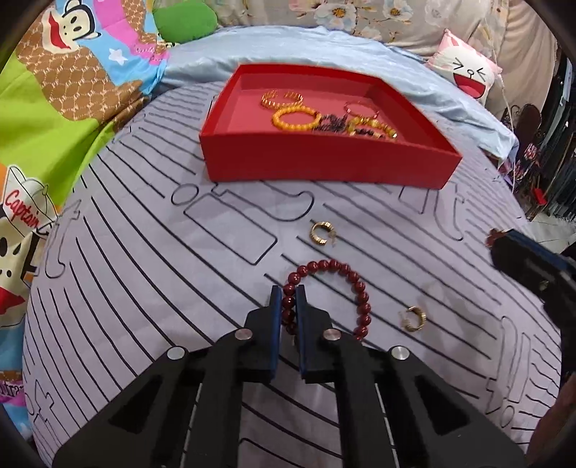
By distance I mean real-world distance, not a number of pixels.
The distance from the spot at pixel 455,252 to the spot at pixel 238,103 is 0.33 m.
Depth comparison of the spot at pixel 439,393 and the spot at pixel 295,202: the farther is the spot at pixel 295,202.
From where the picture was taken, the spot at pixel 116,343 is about 0.10 m away.
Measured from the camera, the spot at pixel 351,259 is 0.15 m away.
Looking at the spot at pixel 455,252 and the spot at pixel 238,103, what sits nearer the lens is the spot at pixel 455,252.
